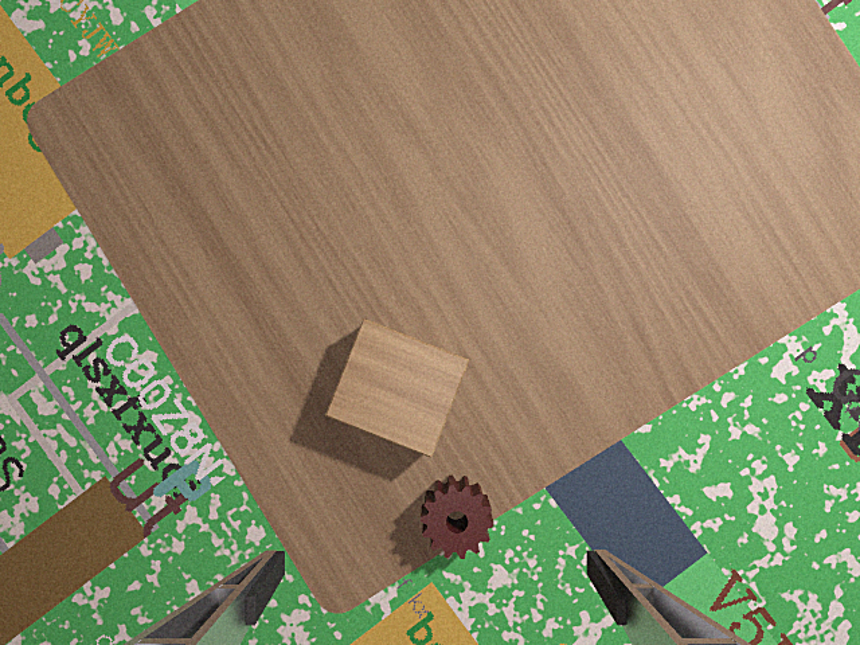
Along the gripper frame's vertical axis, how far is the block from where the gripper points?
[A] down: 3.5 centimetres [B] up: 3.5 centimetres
[B] up: 3.5 centimetres

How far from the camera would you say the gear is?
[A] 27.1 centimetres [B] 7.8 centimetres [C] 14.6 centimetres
[A] 27.1 centimetres

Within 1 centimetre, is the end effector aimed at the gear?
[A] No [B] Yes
[A] No

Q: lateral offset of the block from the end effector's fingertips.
left: 1.6 centimetres

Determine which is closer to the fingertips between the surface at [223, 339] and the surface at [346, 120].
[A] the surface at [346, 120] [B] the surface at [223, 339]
[B] the surface at [223, 339]

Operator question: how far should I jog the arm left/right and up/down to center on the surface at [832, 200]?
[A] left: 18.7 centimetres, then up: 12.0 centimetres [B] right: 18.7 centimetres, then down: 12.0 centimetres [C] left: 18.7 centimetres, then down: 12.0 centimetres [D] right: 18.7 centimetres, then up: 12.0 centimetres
[D] right: 18.7 centimetres, then up: 12.0 centimetres

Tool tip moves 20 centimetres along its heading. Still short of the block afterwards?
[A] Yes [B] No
[B] No

